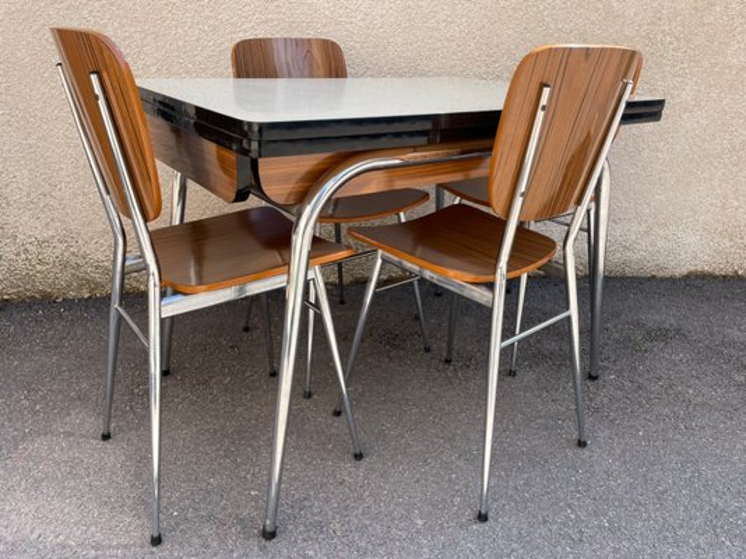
- How wide does the chrome chair frame located at (166, 299) measure? Round it.
- 0.4m
- Next, the distance between the chrome chair frame located at (166, 299) and the chrome chair leg located at (154, 401). Round it.
- 0.2m
- Tell me the actual length of the chrome chair frame located at (166, 299).
(A) 0.5m
(B) 0.3m
(C) 0.9m
- C
- Which is of larger size, the chrome tube located at (154, 299) or the chrome chair leg located at (154, 401)?
(A) the chrome tube
(B) the chrome chair leg
- A
- How far away from the viewer does the chrome chair frame located at (166, 299) sit?
(A) 0.8m
(B) 3.9m
(C) 8.5m
(D) 1.8m
- D
- Compute the depth of the chrome chair leg located at (154, 401) in camera coordinates.
(A) 1.8m
(B) 1.1m
(C) 2.8m
(D) 4.5m
- A
